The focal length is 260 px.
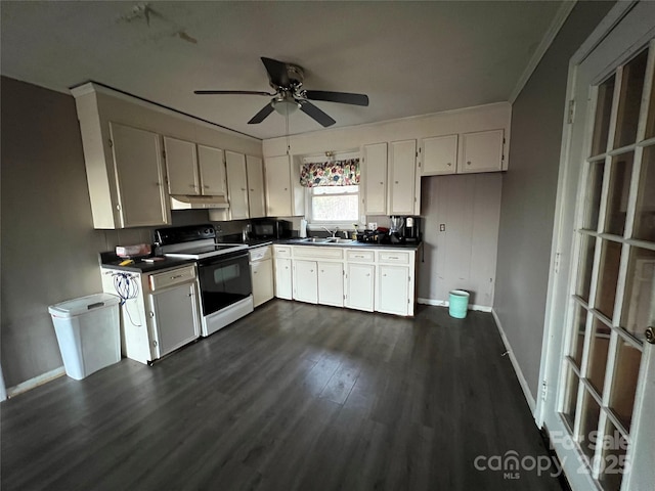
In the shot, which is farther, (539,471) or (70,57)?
(70,57)

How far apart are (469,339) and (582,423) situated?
4.83ft

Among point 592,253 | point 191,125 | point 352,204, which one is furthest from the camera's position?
point 352,204

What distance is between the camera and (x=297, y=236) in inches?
169

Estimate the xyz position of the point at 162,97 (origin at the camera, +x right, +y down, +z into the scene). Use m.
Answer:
(-1.59, -1.42, 2.51)

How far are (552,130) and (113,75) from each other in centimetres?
319

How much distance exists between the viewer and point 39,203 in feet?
7.06

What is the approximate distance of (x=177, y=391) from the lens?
2.03 metres

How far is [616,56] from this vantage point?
1035 mm

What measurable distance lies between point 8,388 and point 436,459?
3.13m

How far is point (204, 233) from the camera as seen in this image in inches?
133

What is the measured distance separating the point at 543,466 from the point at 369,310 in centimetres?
210

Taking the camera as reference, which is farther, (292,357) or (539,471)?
(292,357)

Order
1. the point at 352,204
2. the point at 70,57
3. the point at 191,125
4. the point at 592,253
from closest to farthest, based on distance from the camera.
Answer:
1. the point at 592,253
2. the point at 70,57
3. the point at 191,125
4. the point at 352,204

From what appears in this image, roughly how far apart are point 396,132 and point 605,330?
9.24 ft

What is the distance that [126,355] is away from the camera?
8.34ft

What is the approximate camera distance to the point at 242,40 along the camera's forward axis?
5.53 feet

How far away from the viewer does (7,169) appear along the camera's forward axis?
1.98m

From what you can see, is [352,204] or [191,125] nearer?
[191,125]

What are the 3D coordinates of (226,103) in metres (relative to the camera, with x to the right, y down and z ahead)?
(-1.02, -1.44, 2.66)

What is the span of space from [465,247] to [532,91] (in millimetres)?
1812

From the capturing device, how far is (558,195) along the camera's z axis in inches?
57.2

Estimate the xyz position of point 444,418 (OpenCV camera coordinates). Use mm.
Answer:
(762, 1128, 1700)
